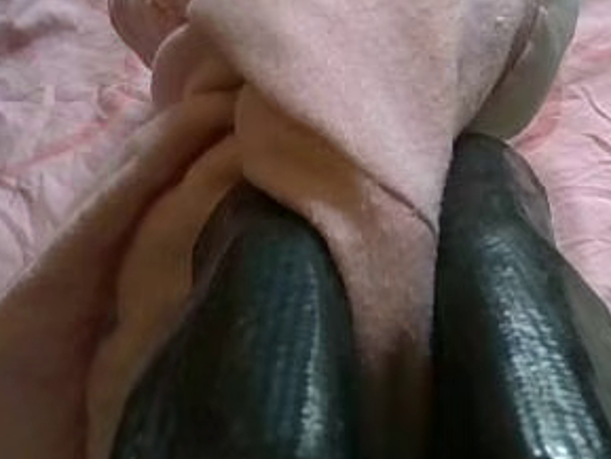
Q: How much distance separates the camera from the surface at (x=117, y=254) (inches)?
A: 4.4 inches
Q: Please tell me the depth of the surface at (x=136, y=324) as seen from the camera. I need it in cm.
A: 11.4 centimeters
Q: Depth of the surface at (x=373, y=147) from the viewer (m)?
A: 0.069 meters
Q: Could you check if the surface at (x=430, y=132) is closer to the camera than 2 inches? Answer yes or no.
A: no
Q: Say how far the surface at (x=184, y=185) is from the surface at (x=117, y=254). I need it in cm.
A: 2.3 centimeters
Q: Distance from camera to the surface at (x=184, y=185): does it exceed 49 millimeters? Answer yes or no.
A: yes
